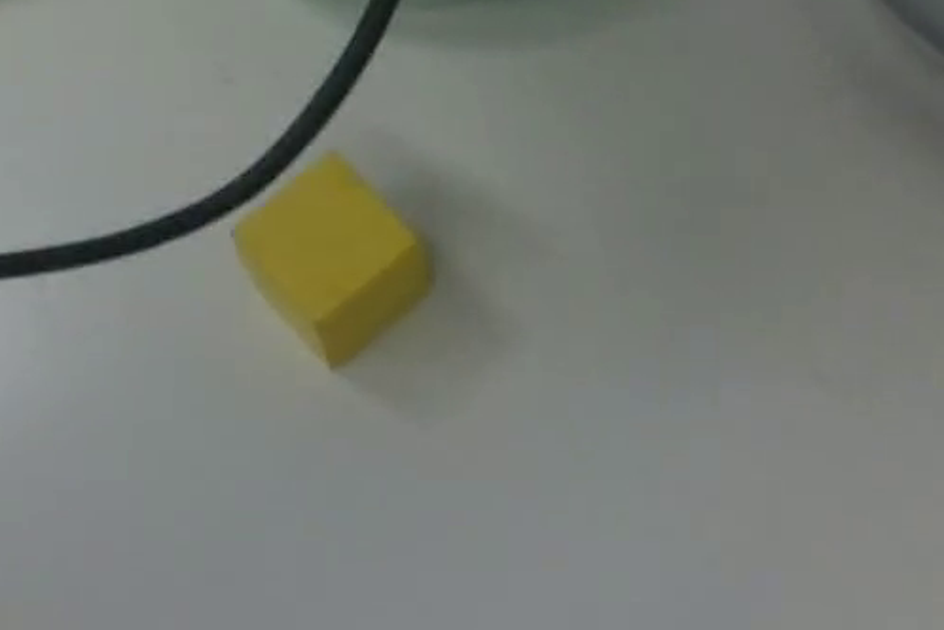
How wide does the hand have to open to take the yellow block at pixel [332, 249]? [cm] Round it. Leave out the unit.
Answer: 5
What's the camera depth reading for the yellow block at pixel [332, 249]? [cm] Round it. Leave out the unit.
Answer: 43
